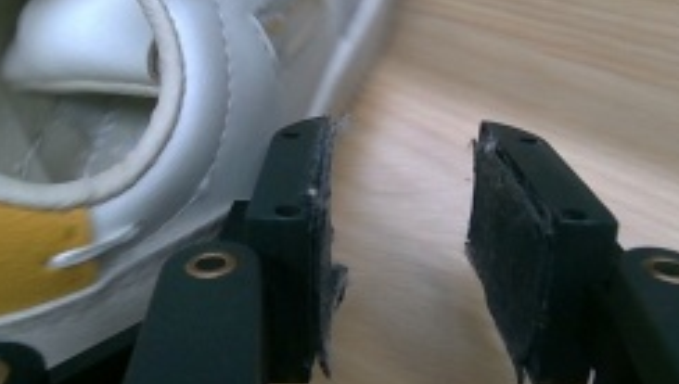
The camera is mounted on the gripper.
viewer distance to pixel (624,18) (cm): 14
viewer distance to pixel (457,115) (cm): 14
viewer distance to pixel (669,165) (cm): 13
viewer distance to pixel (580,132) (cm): 13
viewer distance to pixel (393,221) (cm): 13
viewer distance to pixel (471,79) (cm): 14
